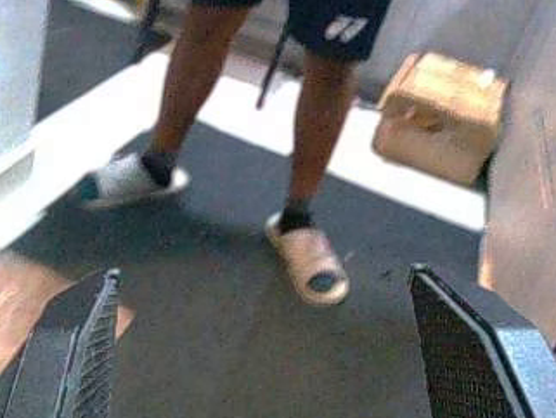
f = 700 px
[request] Find which of the surface at (310, 37) and the surface at (177, 179) lies farther from the camera. Use a full sentence.
[reply] Measured from the camera, the farther of the surface at (310, 37) and the surface at (177, 179) is the surface at (177, 179).
[request] For my depth test, please say which of the surface at (316, 132) and the surface at (456, 124) is the farther object. Use a full sentence.
[reply] Comparing the surface at (316, 132) with the surface at (456, 124), the object at greater depth is the surface at (456, 124).
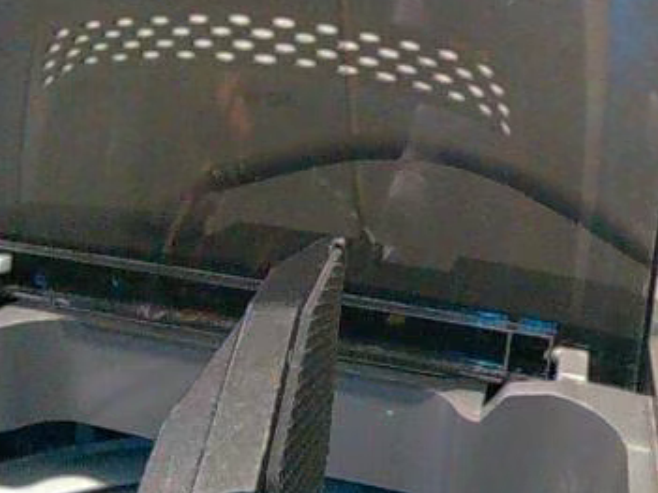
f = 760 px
[request] Find which of the surface at (164, 268) and the surface at (486, 381) lies farther from the camera. Use a full sentence.
[reply] Measured from the camera, the farther of the surface at (164, 268) and the surface at (486, 381) is the surface at (164, 268).
[request] For my depth test, please say which of the surface at (220, 298) and the surface at (608, 342) is the farther object. Use a full sentence.
[reply] Comparing the surface at (220, 298) with the surface at (608, 342), the object at greater depth is the surface at (220, 298).
